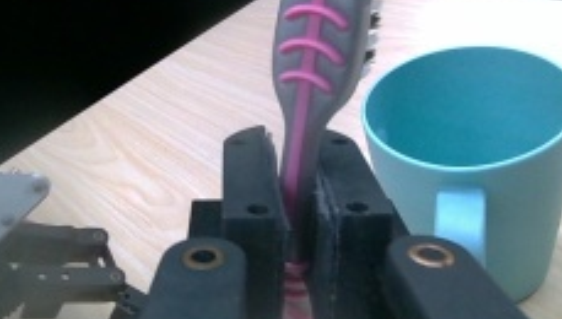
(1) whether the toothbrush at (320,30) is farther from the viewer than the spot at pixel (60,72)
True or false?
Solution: false
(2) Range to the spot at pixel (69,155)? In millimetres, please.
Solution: About 478 millimetres from the camera.
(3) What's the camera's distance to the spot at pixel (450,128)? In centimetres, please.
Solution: It's 29.0 centimetres away.
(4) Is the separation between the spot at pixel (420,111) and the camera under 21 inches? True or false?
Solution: true
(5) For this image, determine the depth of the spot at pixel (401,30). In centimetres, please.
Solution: Its depth is about 49.9 centimetres.
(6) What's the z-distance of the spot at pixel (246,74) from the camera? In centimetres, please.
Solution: It's about 50.9 centimetres away.
